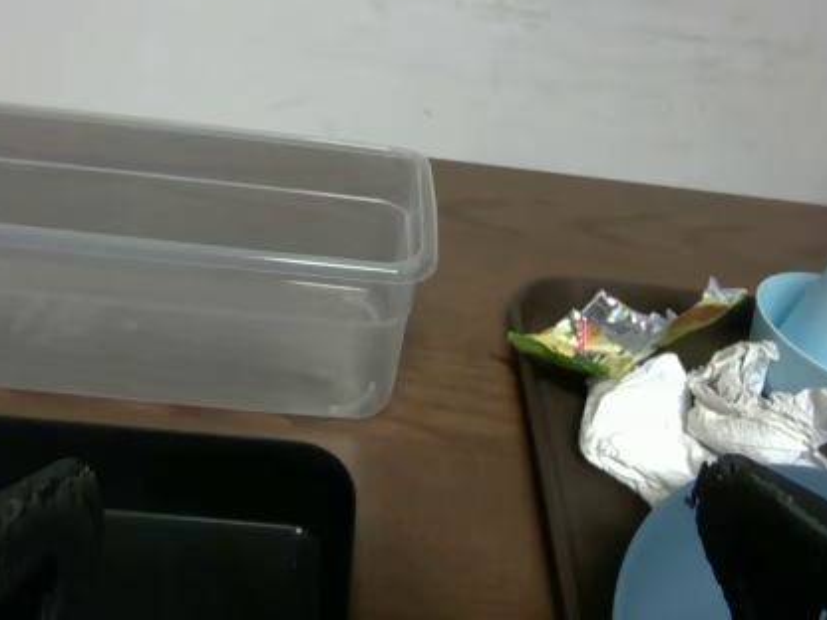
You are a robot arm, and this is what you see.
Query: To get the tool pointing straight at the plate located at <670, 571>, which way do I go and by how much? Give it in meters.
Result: Right: 0.104 m and down: 0.137 m
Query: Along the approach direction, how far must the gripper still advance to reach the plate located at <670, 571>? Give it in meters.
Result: 0.094 m
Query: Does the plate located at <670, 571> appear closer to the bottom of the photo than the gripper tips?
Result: Yes
